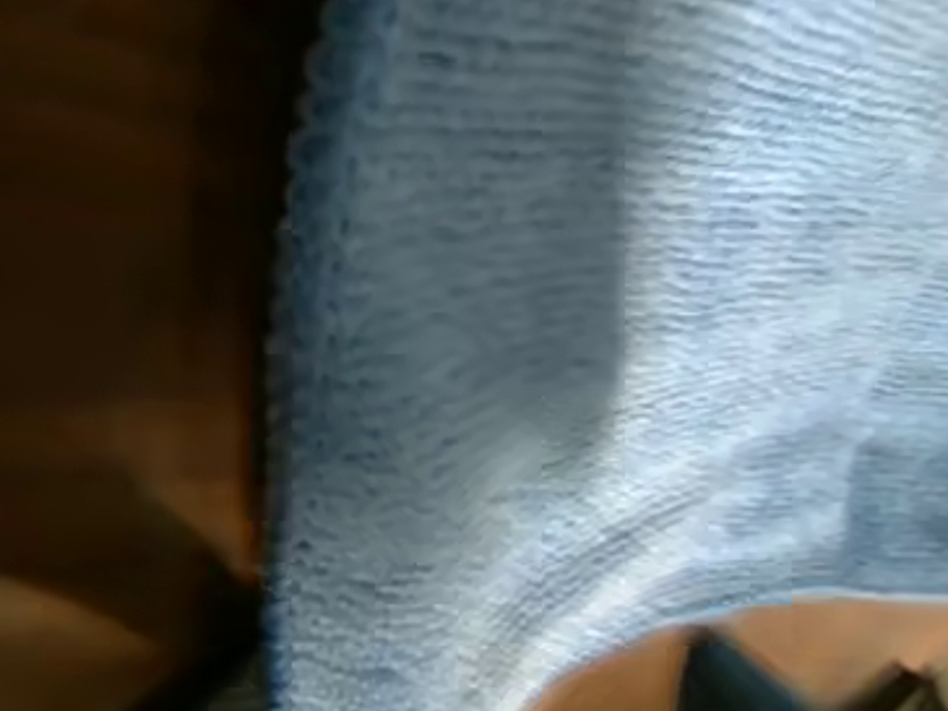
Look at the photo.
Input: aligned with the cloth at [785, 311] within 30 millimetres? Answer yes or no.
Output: No
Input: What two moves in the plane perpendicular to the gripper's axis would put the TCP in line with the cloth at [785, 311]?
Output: You'd move 49 millimetres to the right and 24 millimetres up.
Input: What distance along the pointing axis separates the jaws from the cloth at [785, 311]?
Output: Still 48 millimetres.
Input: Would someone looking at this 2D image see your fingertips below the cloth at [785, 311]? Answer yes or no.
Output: Yes.
